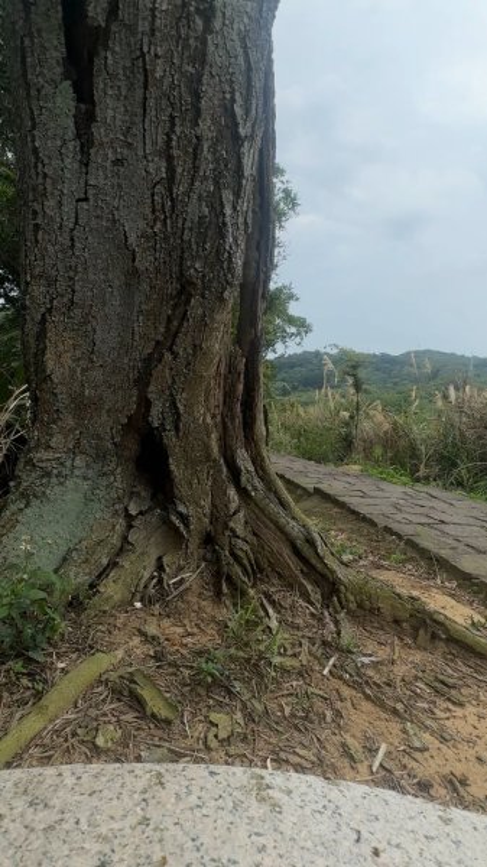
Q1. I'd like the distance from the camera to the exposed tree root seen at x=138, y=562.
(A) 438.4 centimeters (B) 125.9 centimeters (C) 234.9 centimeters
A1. C

